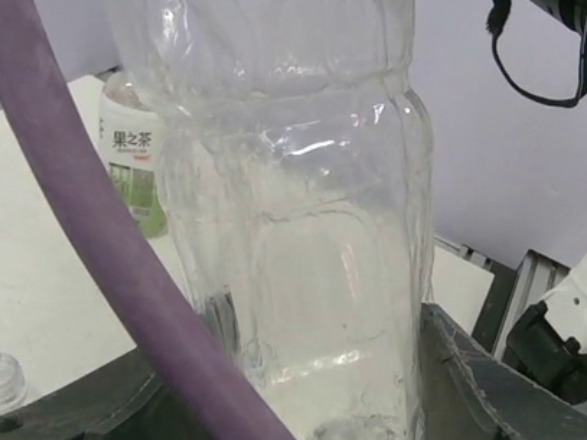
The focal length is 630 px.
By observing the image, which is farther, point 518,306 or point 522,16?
point 518,306

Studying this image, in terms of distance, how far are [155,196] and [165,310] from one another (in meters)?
0.647

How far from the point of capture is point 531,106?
78.7 cm

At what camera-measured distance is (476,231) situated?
0.912 metres

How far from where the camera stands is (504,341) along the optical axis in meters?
0.753

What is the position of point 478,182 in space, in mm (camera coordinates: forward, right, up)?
(874, 264, 54)

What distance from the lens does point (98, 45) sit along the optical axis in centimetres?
102.6

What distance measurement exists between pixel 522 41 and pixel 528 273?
321 mm

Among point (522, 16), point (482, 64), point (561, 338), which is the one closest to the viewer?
point (561, 338)

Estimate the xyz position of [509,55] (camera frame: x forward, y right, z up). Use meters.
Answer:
(0.771, 0.273, 0.207)

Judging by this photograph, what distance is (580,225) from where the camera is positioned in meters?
0.836

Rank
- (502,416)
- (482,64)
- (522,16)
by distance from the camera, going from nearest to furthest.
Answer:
(502,416) → (522,16) → (482,64)

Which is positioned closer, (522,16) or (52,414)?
(52,414)

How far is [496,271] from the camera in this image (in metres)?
0.872

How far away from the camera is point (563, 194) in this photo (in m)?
0.823

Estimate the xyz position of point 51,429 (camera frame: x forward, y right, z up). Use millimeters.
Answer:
(74, -28, -24)

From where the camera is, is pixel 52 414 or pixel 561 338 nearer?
pixel 52 414

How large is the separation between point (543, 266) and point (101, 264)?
0.891 meters

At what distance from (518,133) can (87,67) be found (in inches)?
26.54

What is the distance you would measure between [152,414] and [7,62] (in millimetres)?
51

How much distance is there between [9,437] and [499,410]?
58 millimetres

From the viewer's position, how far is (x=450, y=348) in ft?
0.347

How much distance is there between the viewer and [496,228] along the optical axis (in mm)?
896
